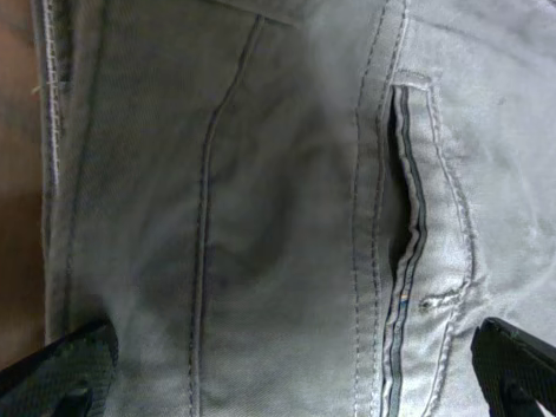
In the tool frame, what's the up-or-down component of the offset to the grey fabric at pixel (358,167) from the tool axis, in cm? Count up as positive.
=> 2.3
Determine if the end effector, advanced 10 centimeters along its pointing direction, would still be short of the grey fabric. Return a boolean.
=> False
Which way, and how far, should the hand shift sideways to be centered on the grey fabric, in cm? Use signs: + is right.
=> 2.4
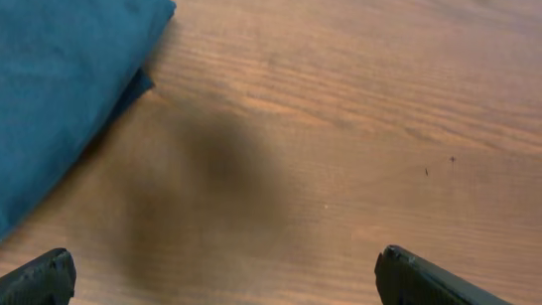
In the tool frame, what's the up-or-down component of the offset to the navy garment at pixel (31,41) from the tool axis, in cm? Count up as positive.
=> 4.3
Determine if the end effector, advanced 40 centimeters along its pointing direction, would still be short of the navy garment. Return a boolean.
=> False
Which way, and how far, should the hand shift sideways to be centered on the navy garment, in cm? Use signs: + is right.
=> -13.4
